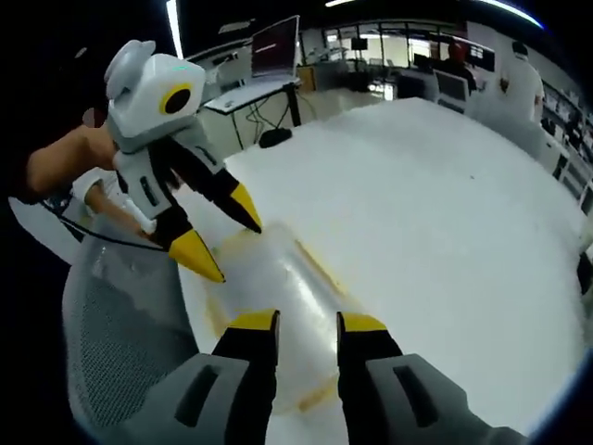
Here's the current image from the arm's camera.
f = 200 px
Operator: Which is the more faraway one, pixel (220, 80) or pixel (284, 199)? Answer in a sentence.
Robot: I think pixel (220, 80).
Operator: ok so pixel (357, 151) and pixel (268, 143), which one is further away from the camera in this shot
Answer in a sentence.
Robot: The farther one is pixel (268, 143).
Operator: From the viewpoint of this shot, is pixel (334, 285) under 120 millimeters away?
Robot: no
